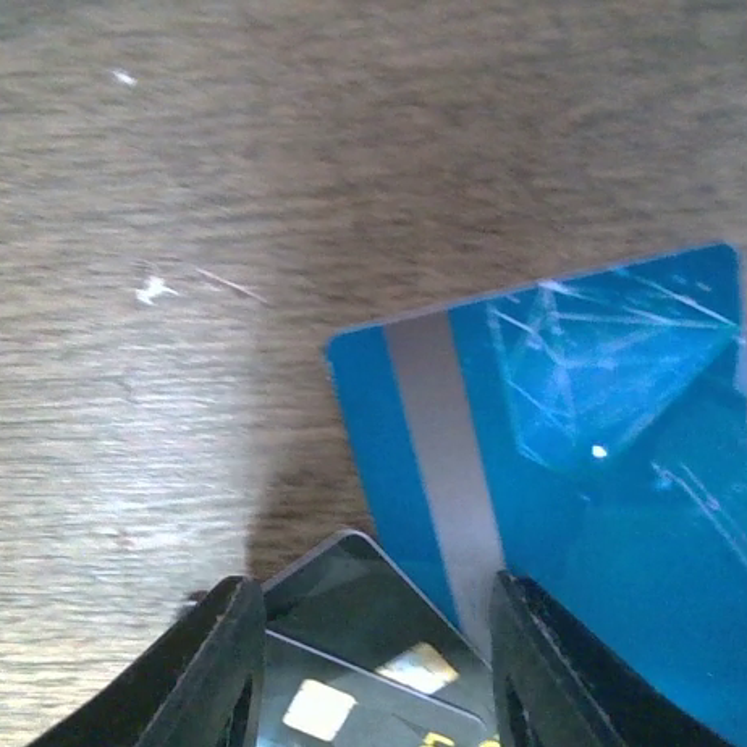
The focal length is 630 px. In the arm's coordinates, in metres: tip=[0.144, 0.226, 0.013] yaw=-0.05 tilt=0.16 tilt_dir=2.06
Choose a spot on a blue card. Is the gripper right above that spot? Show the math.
Blue card: pixel (552, 429)
Going straight down, the gripper lands at: (378, 608)
Error right in the picture ≈ 0.024 m
Error up in the picture ≈ 0.029 m
Picture right, in the arm's axes = (cos(yaw), sin(yaw)) = (cos(-0.05), sin(-0.05)) = (0.999, -0.050)
Picture up, in the arm's axes = (-sin(yaw), cos(yaw)) = (0.050, 0.999)
Move = error right · picture right + error up · picture up = 0.024 · (0.999, -0.050) + 0.029 · (0.050, 0.999) = (0.025, 0.028) m
Target = tip + move = (0.144, 0.226) + (0.025, 0.028) = (0.169, 0.254) m
Length of the move = √(0.025² + 0.028²) = 0.038 m
Lined up (within 0.02 m)? 0.038 ≥ 0.02, so no
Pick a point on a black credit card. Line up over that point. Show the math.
Black credit card: pixel (332, 718)
Going straight down, the gripper lands at: (378, 608)
Error right in the picture ≈ -0.008 m
Error up in the picture ≈ -0.022 m
Picture right, in the arm's axes = (cos(yaw), sin(yaw)) = (cos(-0.05), sin(-0.05)) = (0.999, -0.050)
Picture up, in the arm's axes = (-sin(yaw), cos(yaw)) = (0.050, 0.999)
Move = error right · picture right + error up · picture up = -0.008 · (0.999, -0.050) + (-0.022) · (0.050, 0.999) = (-0.009, -0.022) m
Target = tip + move = (0.144, 0.226) + (-0.009, -0.022) = (0.135, 0.204) m
Length of the move = √((-0.009)² + (-0.022)²) = 0.024 m
Lined up before the move (within 0.02 m)? 0.024 ≥ 0.02, so no
